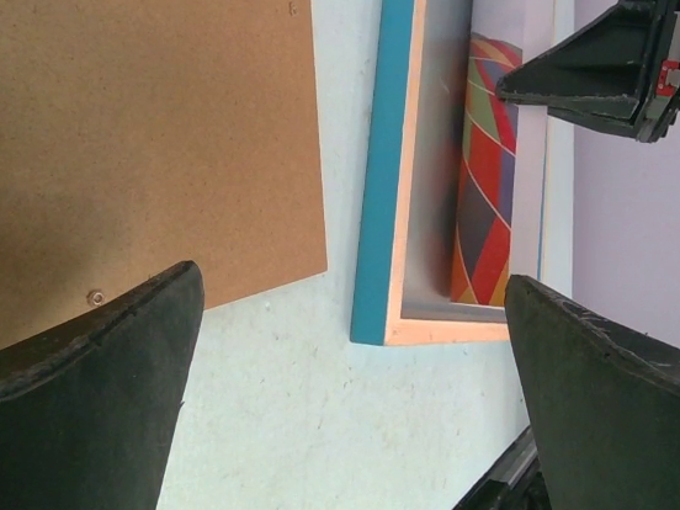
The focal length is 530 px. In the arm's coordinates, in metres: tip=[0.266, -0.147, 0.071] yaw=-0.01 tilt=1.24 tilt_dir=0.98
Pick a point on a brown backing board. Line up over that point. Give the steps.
Brown backing board: at (75, 148)
Going straight down, the gripper lands at: (193, 279)
Error right in the image ~ -0.043 m
Error up in the image ~ 0.040 m
Image right, in the arm's axes = (cos(yaw), sin(yaw)) = (cos(-0.01), sin(-0.01)) = (1.000, -0.010)
Image up, in the arm's axes = (-sin(yaw), cos(yaw)) = (0.010, 1.000)
Move = error right * image right + error up * image up = -0.043 * (1.000, -0.010) + 0.040 * (0.010, 1.000) = (-0.043, 0.040) m
New position = tip + move = (0.266, -0.147) + (-0.043, 0.040) = (0.223, -0.107) m
Distance to move = sqrt((-0.043)**2 + 0.040**2) = 0.059 m
Already lined up (within 0.02 m)? 0.059 >= 0.02, so no
